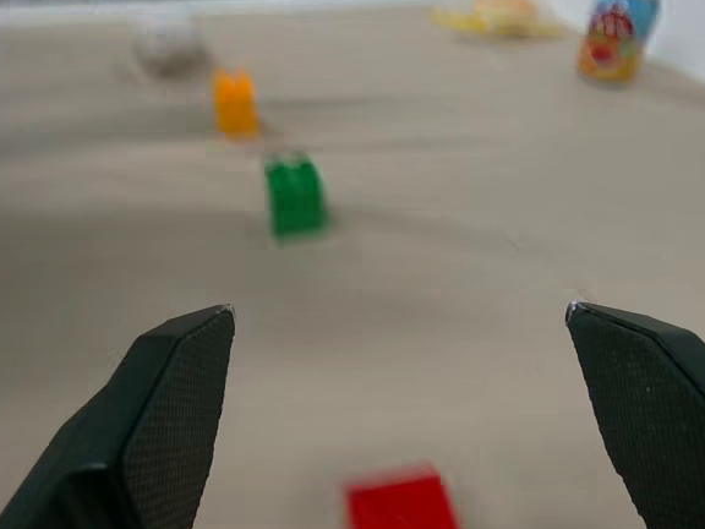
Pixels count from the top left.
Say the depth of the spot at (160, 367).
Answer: Approximately 6.9 cm.
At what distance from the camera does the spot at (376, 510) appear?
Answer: Somewhere near 13.5 cm.
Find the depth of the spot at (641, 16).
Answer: Roughly 47.2 cm.
